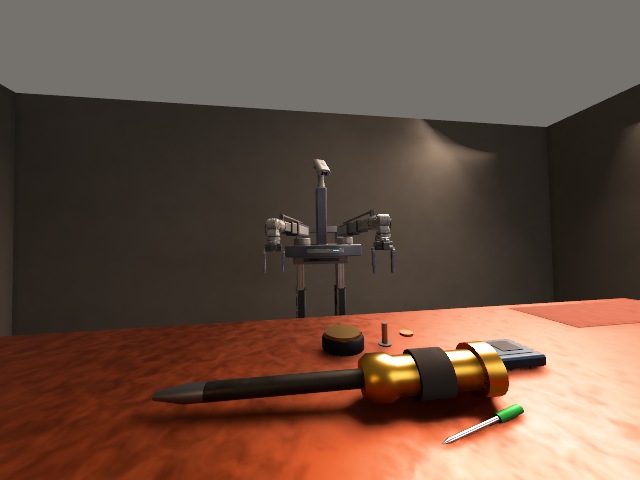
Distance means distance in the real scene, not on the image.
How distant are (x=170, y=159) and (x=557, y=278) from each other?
17.957 feet

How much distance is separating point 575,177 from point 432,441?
14.250ft

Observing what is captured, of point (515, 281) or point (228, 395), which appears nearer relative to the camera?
point (228, 395)

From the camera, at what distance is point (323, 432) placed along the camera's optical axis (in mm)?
511

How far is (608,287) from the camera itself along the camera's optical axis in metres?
2.785

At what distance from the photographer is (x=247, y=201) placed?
109.88 inches

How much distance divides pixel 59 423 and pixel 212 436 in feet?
1.297

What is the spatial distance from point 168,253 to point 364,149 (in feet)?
9.007

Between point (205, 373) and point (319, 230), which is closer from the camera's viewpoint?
point (205, 373)

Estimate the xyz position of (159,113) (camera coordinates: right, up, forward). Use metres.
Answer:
(-1.892, 1.491, 2.680)

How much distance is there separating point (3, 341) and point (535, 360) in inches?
86.86

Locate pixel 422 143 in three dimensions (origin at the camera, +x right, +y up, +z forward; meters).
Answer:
(1.414, 1.331, 3.137)

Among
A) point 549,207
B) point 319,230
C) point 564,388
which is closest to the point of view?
point 564,388

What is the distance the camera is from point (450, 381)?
1.870 feet

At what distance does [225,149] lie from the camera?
2.772 meters

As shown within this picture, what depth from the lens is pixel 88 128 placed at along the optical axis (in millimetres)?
2572

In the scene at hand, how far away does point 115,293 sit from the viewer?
2563 mm

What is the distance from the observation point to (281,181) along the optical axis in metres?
2.855

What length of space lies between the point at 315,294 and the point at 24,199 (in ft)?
11.055

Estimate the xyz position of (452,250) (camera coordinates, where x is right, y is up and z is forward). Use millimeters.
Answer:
(1838, -146, 3155)

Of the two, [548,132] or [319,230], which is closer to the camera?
[319,230]

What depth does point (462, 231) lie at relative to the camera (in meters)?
3.184

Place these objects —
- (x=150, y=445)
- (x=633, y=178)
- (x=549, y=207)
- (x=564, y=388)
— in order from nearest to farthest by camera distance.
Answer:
(x=150, y=445)
(x=564, y=388)
(x=633, y=178)
(x=549, y=207)
